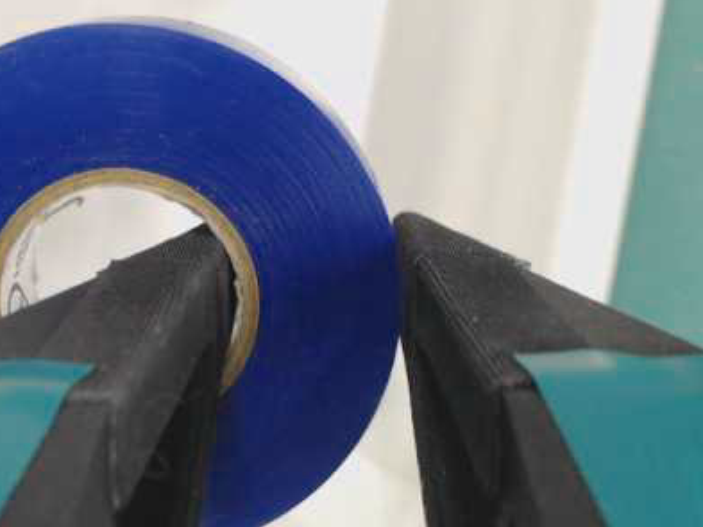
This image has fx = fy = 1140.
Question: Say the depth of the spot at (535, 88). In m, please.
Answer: Roughly 0.194 m.

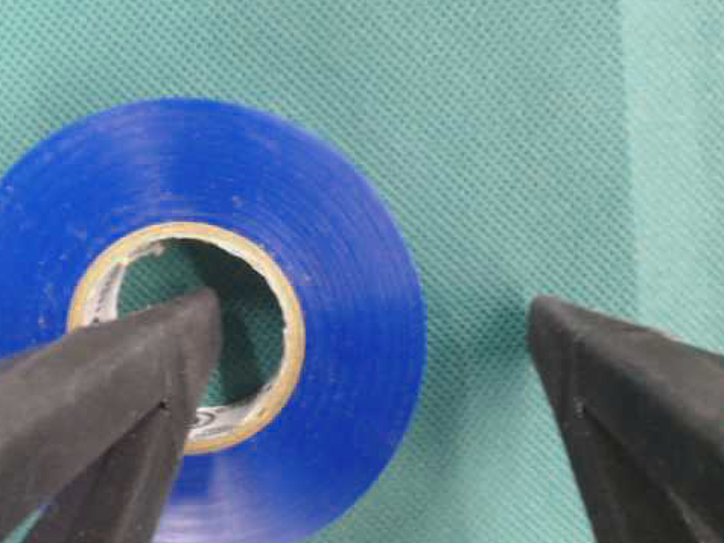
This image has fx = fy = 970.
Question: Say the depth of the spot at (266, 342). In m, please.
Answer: Roughly 0.170 m.

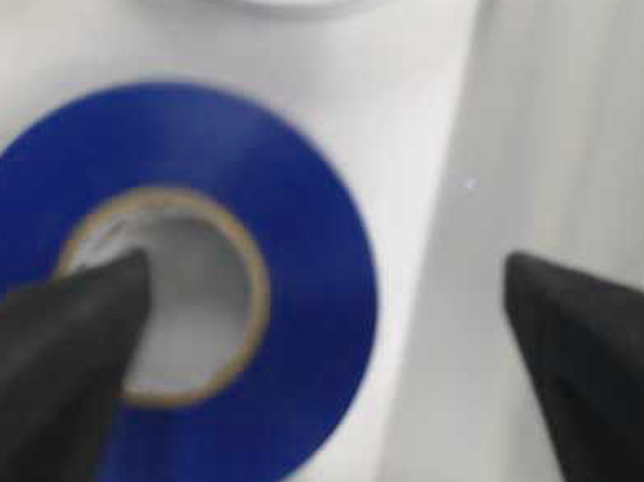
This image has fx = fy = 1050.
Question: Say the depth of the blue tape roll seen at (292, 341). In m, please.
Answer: Roughly 0.181 m.

